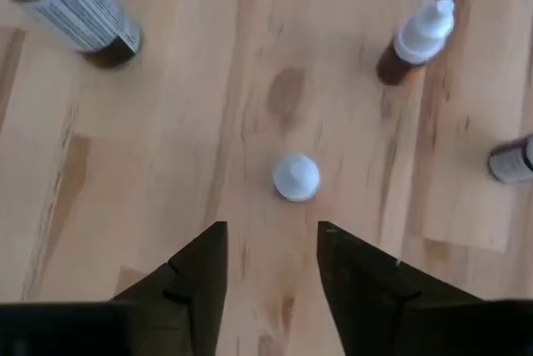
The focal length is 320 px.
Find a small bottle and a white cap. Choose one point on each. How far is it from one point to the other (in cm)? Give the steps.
Small bottle: pixel (418, 43), depth ~ 12.1 cm
White cap: pixel (295, 174), depth ~ 11.5 cm
Offset across the image ~ 7.0 cm
Depth offset = 12.1 - 11.5 = 0.6 cm
Total distance = sqrt(offset across the image**2 + depth offset**2) = sqrt(7.0**2 + 0.6**2) = 7.0 cm
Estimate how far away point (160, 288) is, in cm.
6.2
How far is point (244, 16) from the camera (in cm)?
17.1
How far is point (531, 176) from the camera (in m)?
0.126
